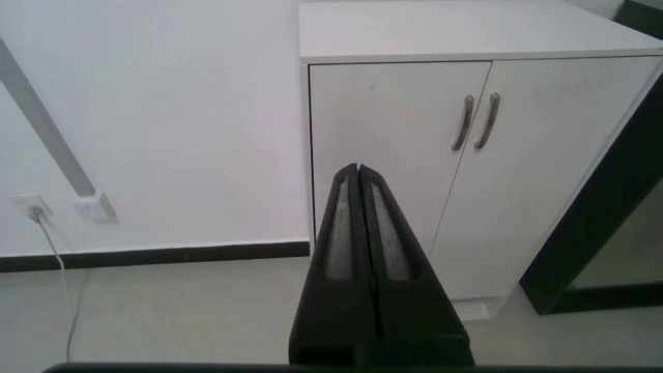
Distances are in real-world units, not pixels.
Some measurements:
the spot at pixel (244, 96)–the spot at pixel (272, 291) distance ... 21 in
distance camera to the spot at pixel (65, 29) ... 22 in
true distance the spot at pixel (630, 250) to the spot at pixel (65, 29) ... 46 in
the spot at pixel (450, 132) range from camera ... 18 in
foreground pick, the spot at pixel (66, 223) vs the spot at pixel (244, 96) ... The spot at pixel (244, 96)
